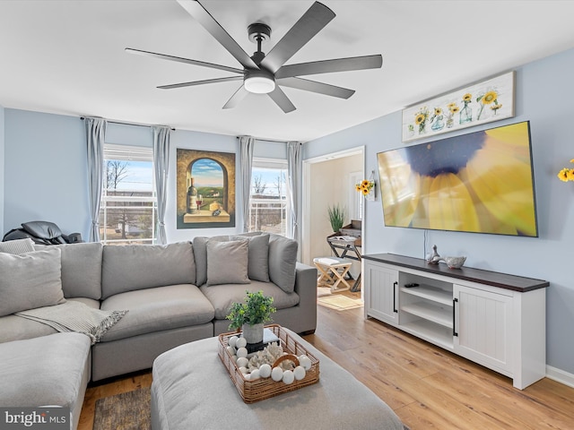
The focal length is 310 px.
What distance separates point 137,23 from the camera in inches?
78.7

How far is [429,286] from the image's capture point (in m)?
3.33

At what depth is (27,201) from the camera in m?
3.80

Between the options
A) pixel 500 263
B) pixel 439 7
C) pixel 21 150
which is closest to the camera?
pixel 439 7

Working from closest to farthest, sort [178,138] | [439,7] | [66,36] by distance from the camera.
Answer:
[439,7], [66,36], [178,138]

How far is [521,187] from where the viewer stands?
2439 mm

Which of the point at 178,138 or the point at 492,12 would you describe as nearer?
the point at 492,12

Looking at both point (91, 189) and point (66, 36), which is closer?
point (66, 36)

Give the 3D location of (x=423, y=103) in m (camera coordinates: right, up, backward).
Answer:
(1.47, 1.20, -3.35)

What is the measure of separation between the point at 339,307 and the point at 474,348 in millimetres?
1774

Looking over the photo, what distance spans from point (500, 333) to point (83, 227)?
4.70 m

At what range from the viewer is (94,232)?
4.10 meters

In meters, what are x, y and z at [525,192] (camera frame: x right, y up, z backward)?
(1.86, 0.18, -2.42)

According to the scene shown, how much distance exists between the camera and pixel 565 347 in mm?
2328

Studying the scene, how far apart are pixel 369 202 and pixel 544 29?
2479 mm

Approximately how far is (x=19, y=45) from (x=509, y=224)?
403cm

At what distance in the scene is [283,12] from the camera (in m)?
1.87

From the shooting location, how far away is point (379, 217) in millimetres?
4074

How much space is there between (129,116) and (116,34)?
6.74 ft

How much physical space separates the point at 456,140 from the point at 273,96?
1.78 m

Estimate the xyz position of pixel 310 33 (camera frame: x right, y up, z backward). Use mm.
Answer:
(119, 912, -1560)

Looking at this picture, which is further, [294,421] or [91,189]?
[91,189]

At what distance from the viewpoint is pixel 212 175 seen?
490 centimetres
